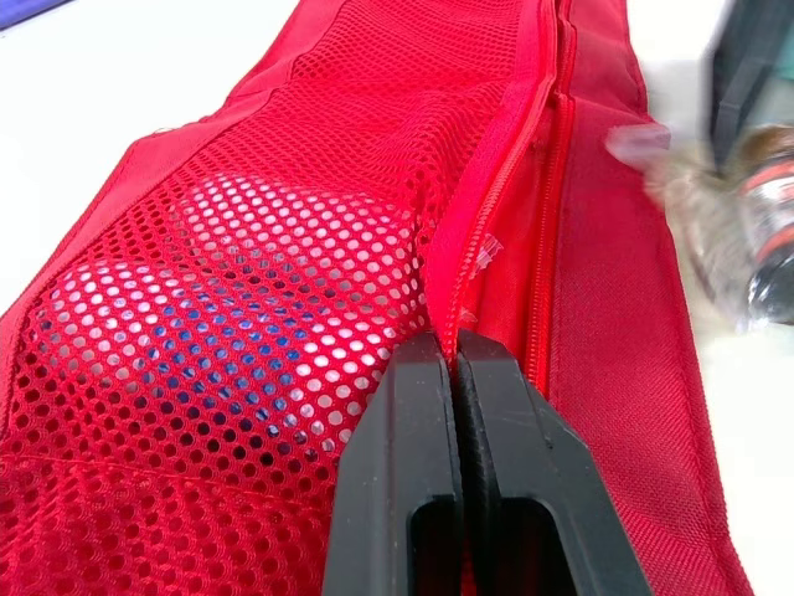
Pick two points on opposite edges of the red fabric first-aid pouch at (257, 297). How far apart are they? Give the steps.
Physical size ≈ 17.0 cm
Endpoints: (20, 297), (682, 297)
Size in the image = 682 - 20 = 662 px
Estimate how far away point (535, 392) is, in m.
0.07
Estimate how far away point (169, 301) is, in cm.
10.4
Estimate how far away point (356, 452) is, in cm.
6.2
